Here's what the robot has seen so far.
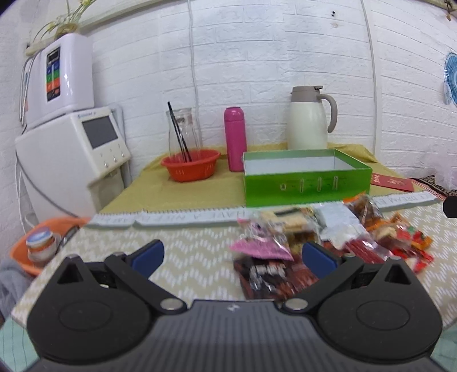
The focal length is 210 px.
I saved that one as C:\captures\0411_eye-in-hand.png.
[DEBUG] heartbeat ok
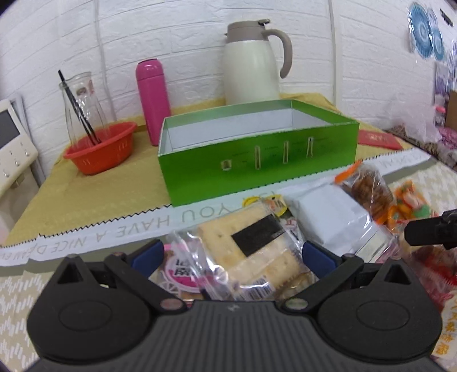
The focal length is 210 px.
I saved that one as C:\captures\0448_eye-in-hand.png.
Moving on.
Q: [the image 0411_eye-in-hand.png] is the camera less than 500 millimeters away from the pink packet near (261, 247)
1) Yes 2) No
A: 1
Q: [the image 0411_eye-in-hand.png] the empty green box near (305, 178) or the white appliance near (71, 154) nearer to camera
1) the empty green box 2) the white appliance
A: 1
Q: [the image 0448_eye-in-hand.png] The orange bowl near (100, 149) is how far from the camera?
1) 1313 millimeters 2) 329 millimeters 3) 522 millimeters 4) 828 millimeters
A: 2
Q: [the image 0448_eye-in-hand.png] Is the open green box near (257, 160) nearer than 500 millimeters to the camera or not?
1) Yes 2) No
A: 1
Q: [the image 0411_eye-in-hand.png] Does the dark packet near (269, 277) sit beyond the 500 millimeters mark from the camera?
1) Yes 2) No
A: 2
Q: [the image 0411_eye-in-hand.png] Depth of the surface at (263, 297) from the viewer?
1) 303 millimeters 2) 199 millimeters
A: 2
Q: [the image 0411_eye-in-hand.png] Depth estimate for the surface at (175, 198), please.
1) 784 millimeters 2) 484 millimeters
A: 2
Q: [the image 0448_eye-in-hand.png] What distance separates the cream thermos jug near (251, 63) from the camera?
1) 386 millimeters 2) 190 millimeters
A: 1
